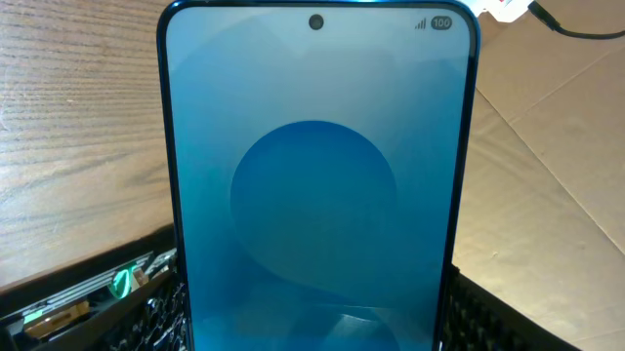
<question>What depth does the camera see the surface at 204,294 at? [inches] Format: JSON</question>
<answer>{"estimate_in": 3.5}</answer>
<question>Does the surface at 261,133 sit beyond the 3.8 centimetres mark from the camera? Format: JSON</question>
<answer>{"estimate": true}</answer>
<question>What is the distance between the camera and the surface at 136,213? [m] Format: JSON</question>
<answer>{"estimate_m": 0.326}</answer>
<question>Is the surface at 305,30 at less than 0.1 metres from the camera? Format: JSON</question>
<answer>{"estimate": true}</answer>
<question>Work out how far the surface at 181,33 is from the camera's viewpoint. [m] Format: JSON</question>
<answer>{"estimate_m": 0.071}</answer>
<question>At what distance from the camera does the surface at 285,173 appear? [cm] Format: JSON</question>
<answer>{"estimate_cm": 8.0}</answer>
